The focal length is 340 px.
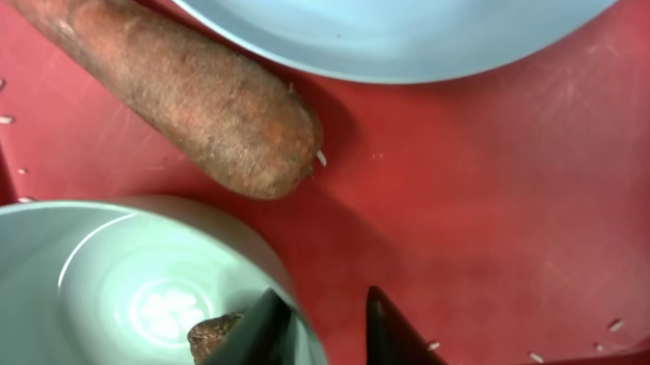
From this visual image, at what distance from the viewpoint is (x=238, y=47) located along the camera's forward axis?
102mm

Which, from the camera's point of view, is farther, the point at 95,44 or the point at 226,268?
the point at 226,268

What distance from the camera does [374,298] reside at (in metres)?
0.083

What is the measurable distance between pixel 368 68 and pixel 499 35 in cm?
4.0

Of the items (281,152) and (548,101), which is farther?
(548,101)

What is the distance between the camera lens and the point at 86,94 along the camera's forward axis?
112 millimetres

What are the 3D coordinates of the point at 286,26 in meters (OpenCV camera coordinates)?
(-0.011, -0.046, 0.098)

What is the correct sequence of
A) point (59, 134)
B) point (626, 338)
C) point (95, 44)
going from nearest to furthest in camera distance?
point (95, 44) → point (59, 134) → point (626, 338)

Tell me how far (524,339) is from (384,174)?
0.098 m

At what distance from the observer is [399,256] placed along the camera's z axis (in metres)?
0.131

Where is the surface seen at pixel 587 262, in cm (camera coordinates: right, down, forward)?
(10.7, 3.3, 13.5)

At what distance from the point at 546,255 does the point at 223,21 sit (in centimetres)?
14.4

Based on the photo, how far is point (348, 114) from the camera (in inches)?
4.60

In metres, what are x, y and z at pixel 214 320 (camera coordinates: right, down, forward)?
(-0.038, 0.048, 0.115)

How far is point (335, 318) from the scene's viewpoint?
136 millimetres

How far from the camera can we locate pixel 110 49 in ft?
0.282

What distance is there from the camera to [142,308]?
5.10 inches

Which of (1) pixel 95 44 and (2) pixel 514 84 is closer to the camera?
(1) pixel 95 44

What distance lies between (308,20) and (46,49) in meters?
0.085

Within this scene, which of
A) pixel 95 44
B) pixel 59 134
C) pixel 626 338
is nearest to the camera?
pixel 95 44

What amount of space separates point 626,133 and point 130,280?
0.632ft

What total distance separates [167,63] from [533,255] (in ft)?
0.475

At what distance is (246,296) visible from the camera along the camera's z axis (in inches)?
5.06
